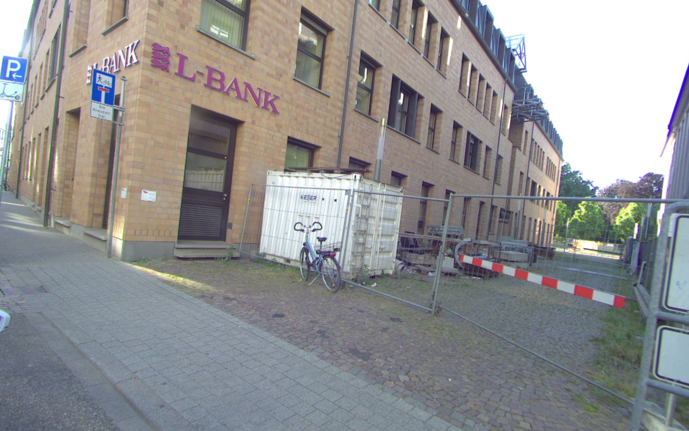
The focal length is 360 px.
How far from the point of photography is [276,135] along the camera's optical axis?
10429 mm

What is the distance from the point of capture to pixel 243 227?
9.81 metres

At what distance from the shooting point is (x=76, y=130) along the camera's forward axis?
37.6 ft

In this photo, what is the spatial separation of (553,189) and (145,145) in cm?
5143

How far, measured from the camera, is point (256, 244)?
1008cm

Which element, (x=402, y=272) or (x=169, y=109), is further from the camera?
(x=402, y=272)

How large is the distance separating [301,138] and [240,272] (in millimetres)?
4903

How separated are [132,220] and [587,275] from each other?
60.6 ft

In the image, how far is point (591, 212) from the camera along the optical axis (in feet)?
226

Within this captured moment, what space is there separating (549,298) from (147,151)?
10155 mm

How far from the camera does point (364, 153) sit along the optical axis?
1374 centimetres

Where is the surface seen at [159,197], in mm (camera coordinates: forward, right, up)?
(8086, -4151, 392)

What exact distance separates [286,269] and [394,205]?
3250 millimetres

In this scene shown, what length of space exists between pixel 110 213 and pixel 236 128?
12.9 ft

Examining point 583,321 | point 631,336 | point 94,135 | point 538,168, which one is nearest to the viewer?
point 631,336

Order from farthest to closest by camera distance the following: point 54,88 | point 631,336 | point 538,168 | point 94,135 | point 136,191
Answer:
point 538,168 → point 54,88 → point 94,135 → point 136,191 → point 631,336

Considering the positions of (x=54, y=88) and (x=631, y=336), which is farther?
(x=54, y=88)

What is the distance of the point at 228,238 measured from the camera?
32.2 feet

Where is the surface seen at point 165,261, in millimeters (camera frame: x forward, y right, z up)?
(8221, -4103, -1000)

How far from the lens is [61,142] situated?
1156 cm

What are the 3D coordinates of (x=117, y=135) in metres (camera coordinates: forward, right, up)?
(8.25, -5.17, 1.74)

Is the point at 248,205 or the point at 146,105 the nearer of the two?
the point at 146,105

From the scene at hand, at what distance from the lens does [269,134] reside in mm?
10263
